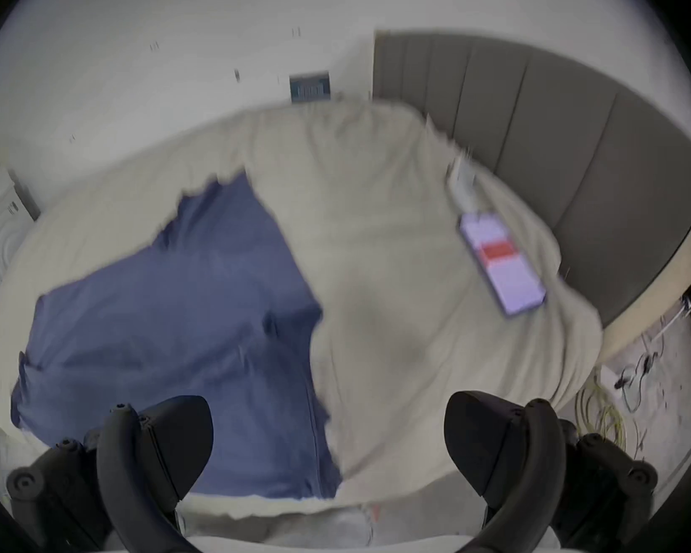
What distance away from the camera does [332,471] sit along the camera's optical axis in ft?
0.558

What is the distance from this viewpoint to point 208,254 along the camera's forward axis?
30.6 centimetres

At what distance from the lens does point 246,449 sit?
173 millimetres

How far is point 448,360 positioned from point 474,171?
354 millimetres

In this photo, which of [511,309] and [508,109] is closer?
[511,309]

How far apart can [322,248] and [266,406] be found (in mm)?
204

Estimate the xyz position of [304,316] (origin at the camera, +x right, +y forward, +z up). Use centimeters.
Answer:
(-4.6, 26.0, -4.4)

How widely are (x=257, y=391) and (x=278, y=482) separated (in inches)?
3.66

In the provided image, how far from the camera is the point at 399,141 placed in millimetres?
504

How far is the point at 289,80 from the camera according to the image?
0.806 m

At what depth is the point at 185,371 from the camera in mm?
209

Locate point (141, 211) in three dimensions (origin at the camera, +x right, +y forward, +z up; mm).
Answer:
(-445, 385, 146)

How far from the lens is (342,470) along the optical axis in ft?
0.564

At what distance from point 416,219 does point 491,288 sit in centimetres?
15.0

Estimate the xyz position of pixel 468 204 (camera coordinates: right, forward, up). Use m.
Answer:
(0.200, 0.348, 0.117)

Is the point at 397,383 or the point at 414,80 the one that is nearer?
the point at 397,383

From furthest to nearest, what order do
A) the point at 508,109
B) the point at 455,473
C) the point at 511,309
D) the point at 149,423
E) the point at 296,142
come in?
1. the point at 296,142
2. the point at 508,109
3. the point at 511,309
4. the point at 455,473
5. the point at 149,423

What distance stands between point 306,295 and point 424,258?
0.528 ft

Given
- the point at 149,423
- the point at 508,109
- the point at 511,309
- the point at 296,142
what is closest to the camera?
the point at 149,423

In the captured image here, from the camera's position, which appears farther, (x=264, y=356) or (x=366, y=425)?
(x=264, y=356)

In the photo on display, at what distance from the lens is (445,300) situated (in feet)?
0.896

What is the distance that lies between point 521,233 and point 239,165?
1.846 ft

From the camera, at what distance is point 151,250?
0.314 meters
